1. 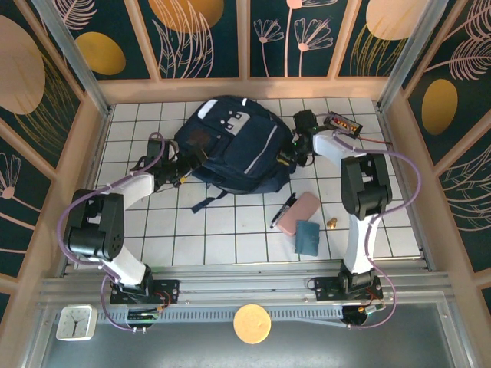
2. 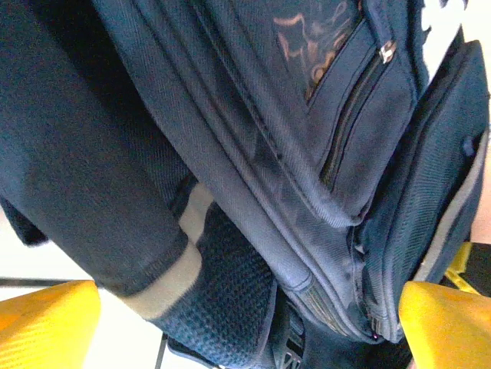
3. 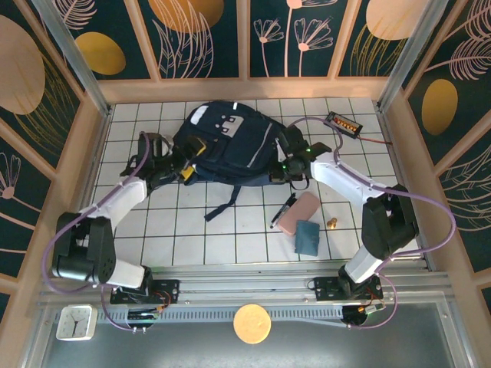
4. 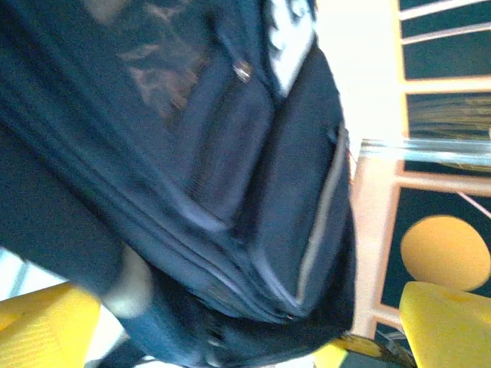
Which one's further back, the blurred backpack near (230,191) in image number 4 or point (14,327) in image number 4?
The blurred backpack near (230,191) in image number 4
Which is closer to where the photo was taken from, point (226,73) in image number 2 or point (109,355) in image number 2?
Point (226,73) in image number 2
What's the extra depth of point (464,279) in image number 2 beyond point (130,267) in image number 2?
186 mm
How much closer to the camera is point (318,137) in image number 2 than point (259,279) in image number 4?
53 mm
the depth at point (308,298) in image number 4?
262 mm
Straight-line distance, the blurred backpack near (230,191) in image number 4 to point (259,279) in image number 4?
70 mm
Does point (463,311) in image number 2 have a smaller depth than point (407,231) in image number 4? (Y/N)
Y
